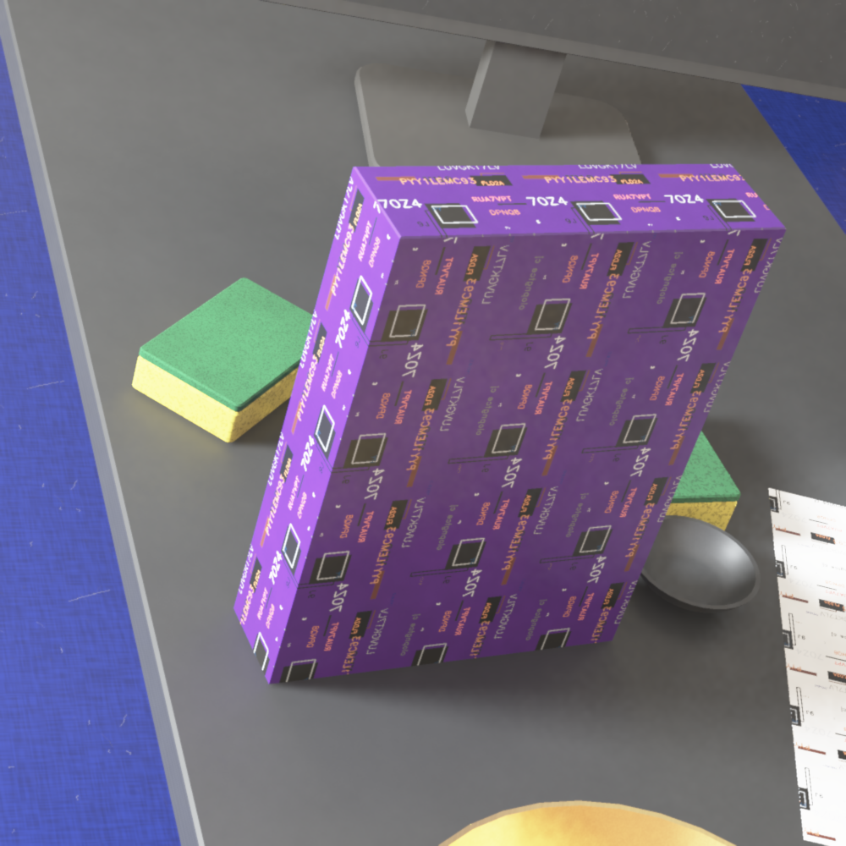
the monitor near (534, 57) z distance from camera (centimetres): 157
measured distance the point at (172, 738) to the bowl near (700, 567) (centimetres): 36
distance the monitor near (534, 57) to the box near (496, 408) (centimetres): 60
distance from camera to the bowl near (700, 567) (centimetres): 126
closer to viewer the sponge near (227, 359) vs the box near (496, 408): box
point-to-point distance the point at (462, 331)–the sponge near (227, 359) (centimetres): 30
